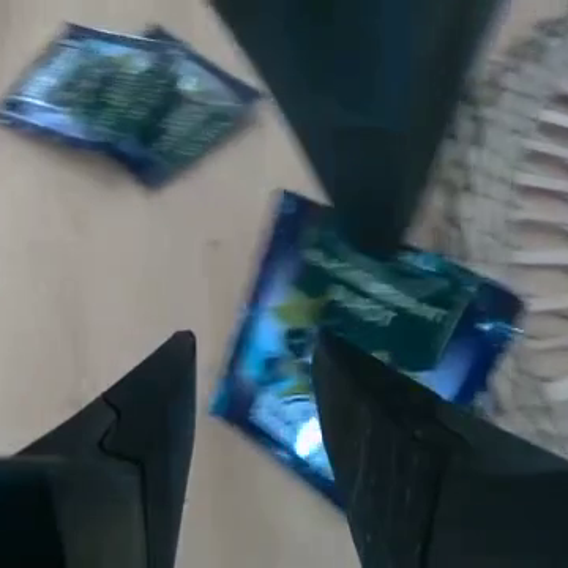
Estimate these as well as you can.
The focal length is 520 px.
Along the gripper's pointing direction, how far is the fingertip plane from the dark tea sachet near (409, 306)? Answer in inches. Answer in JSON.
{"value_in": 0.5}
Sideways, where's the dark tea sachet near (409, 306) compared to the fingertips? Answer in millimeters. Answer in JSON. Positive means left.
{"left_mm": -35}
